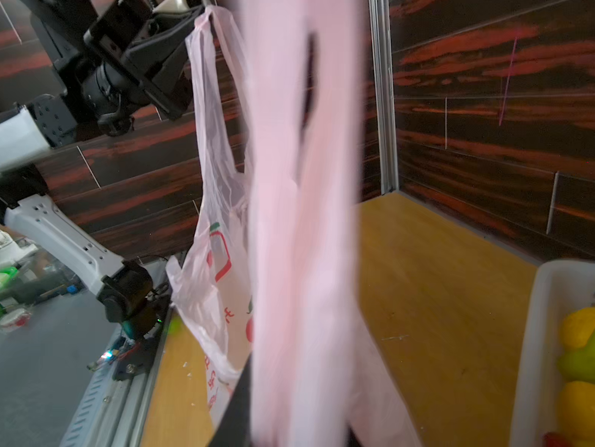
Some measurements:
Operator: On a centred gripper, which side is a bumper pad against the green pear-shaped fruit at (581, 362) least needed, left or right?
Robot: left
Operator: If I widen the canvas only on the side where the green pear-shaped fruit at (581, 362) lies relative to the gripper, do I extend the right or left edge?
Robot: right
